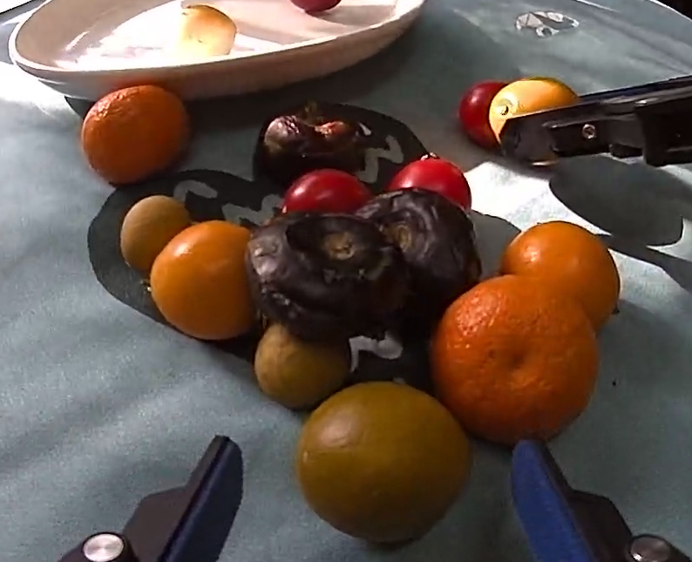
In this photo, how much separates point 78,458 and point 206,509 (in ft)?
0.234

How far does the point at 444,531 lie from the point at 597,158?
0.630ft

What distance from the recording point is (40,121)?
249 millimetres

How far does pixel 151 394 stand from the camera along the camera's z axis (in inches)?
5.98

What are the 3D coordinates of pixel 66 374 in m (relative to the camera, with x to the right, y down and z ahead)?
(-0.090, 0.029, 0.154)

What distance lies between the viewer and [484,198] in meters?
0.215

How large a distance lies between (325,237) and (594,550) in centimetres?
10.1

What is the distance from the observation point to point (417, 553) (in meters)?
0.123

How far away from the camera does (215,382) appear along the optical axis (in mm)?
156

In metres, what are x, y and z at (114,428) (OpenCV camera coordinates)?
(-0.069, 0.042, 0.143)

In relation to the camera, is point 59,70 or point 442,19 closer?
point 59,70

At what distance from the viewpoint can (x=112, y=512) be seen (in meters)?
0.126

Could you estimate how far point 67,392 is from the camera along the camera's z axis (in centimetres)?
15.0

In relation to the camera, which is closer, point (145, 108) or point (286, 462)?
point (286, 462)

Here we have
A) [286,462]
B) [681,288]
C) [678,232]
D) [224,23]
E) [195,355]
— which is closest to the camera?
[286,462]

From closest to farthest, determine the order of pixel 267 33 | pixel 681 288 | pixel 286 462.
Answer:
pixel 286 462 < pixel 681 288 < pixel 267 33

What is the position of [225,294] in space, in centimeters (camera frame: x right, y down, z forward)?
(-3.5, 0.4, 15.1)

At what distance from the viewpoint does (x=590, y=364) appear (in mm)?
126

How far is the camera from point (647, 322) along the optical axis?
0.172 m

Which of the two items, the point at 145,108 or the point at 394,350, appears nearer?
the point at 394,350

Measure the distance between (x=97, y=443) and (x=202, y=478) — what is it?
0.066m

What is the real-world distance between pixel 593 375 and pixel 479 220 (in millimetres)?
94

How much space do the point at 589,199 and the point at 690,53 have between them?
0.257m
